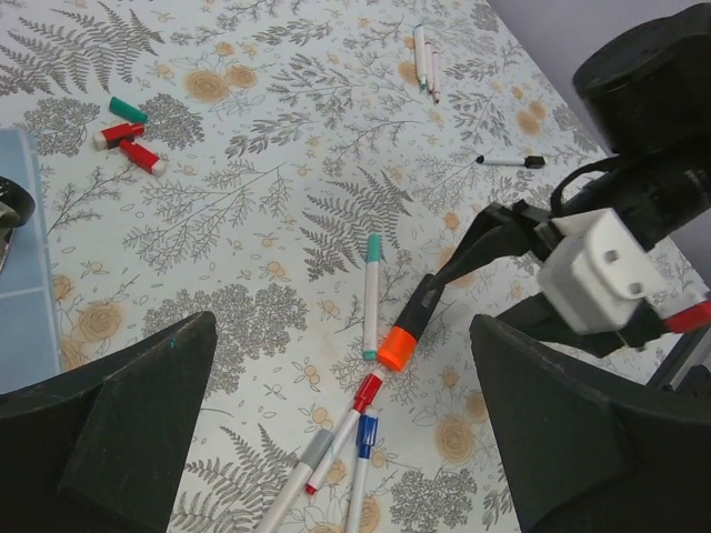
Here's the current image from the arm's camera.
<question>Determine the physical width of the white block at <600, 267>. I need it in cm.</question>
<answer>~5.0 cm</answer>
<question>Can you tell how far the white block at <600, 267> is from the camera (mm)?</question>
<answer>~200 mm</answer>
